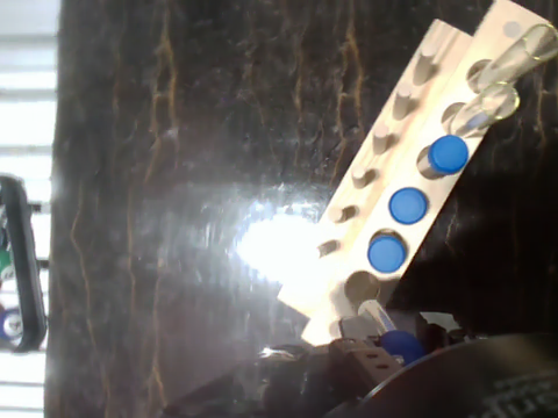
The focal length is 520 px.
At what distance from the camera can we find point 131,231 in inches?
16.61

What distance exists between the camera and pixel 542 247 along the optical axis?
1.235ft

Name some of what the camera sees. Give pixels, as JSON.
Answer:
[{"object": "test tube", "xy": [394, 343]}, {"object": "wooden rack", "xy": [391, 174]}]

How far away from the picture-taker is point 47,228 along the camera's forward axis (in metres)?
0.433

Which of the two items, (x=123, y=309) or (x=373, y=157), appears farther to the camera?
(x=123, y=309)

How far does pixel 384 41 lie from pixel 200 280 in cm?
23.2

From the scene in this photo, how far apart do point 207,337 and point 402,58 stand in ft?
0.856

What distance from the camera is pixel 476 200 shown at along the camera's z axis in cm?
38.5

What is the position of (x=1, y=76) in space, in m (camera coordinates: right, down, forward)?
(-0.226, -0.109, 0.445)

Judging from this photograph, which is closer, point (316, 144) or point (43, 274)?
point (316, 144)

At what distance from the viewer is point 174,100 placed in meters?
0.422

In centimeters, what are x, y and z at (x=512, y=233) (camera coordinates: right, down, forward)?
(17.1, 1.8, 38.0)

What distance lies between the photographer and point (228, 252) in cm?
41.0

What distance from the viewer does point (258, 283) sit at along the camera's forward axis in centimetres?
40.5

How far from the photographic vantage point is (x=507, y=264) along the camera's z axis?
37.9cm

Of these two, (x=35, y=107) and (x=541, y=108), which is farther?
(x=35, y=107)

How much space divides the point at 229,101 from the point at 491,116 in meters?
0.214

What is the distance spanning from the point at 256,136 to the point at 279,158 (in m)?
0.025
